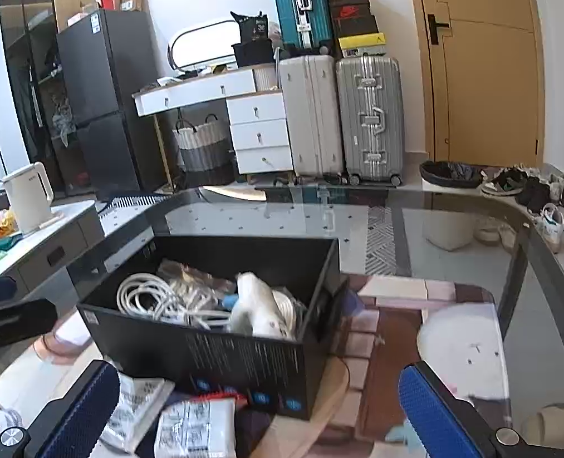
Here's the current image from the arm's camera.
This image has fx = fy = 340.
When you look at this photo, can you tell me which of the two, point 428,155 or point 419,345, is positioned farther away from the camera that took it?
Point 428,155.
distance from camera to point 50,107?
2.25 m.
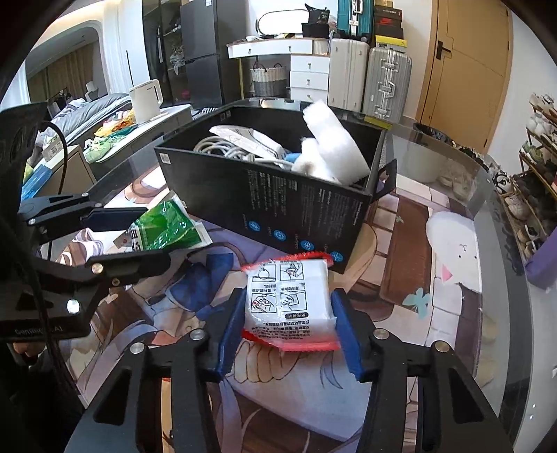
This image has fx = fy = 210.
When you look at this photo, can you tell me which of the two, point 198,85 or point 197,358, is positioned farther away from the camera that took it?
Point 198,85.
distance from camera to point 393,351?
0.06 m.
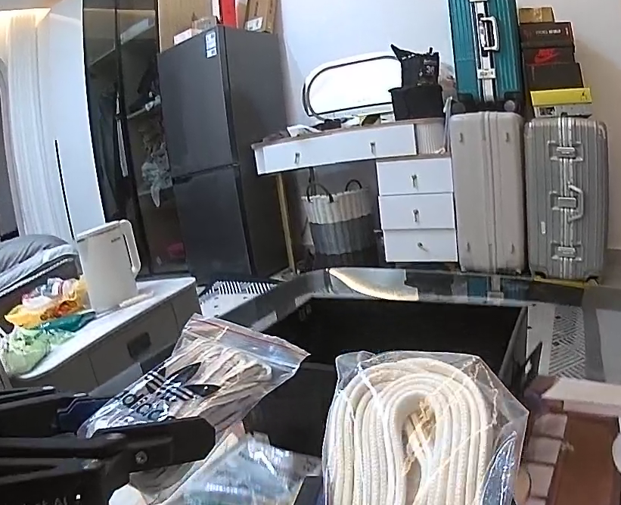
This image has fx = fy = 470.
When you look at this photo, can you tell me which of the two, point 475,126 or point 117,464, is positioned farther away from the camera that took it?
Point 475,126.
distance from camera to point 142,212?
2.99 m.
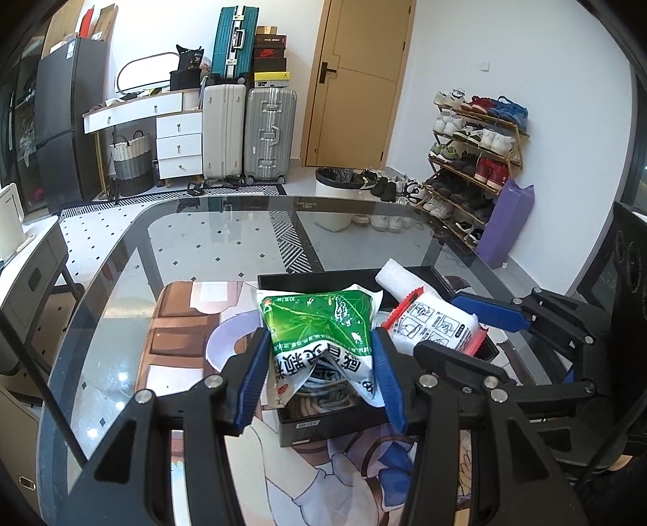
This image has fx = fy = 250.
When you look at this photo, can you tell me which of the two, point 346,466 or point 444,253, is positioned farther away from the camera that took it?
Point 444,253.
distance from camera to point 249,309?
0.26 m.
